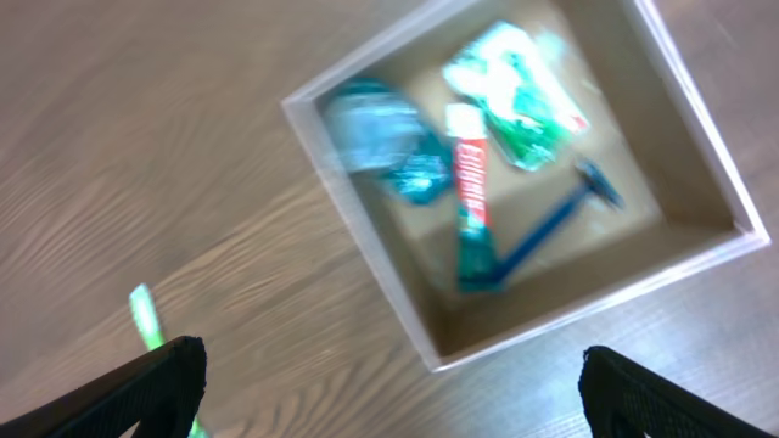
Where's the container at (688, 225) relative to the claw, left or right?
right
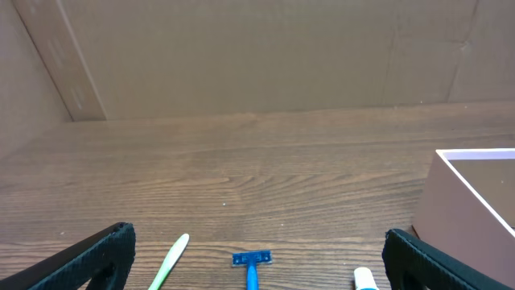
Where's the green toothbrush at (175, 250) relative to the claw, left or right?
left
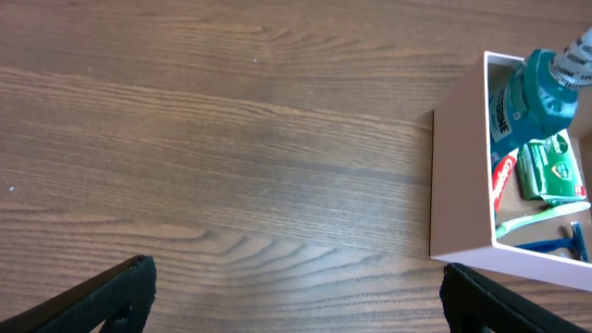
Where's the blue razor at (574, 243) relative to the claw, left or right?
right
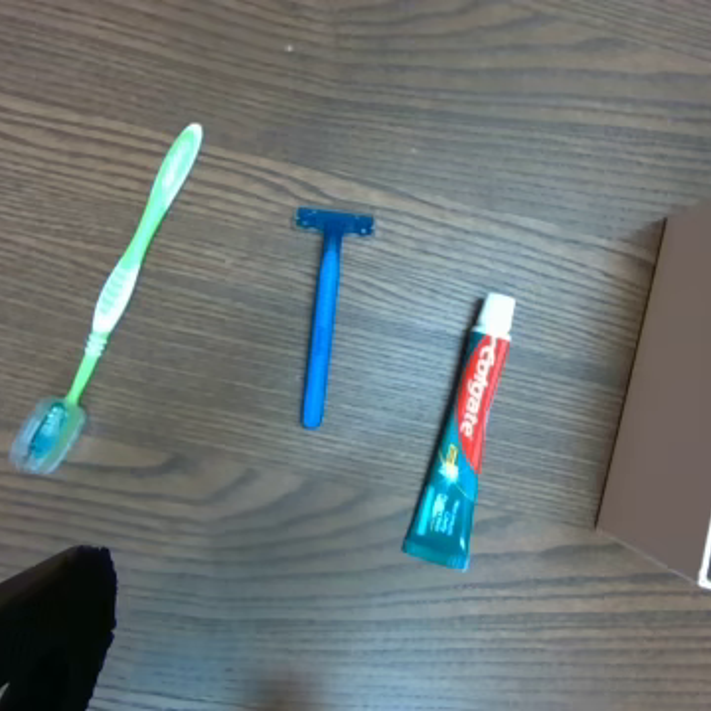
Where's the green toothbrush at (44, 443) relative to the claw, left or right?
left
